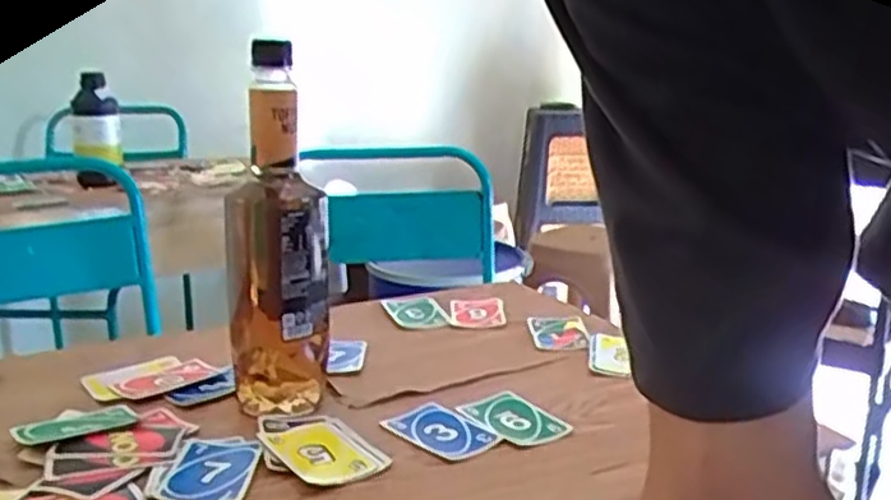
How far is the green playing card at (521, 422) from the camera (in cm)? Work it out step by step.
Edges: (455, 408), (573, 429)
True size ≈ 9.3 cm
Size in the image = sqrt((573 - 455)^2 + (429 - 408)^2) = 120 px
Focal length ≈ 860 px
Distance = focal length * true size / size in the image = 860 * 9.3 / 120 = 66.7 cm
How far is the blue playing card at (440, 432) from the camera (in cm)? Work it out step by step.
Edges: (379, 422), (501, 440)
True size ≈ 9.4 cm
Size in the image = sqrt((501 - 379)^2 + (440 - 422)^2) = 123 px
Distance = focal length * true size / size in the image = 860 * 9.4 / 123 = 65.7 cm
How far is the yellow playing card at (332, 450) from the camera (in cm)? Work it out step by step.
Edges: (257, 434), (391, 463)
True size ≈ 9.8 cm
Size in the image = sqrt((391 - 257)^2 + (463 - 434)^2) = 137 px
Distance = focal length * true size / size in the image = 860 * 9.8 / 137 = 61.5 cm
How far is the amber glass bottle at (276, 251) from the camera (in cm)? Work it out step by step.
Edges: (276, 39), (276, 414)
True size ≈ 29.2 cm
Size in the image = 414 - 39 = 375 px
Distance = focal length * true size / size in the image = 860 * 29.2 / 375 = 67.0 cm
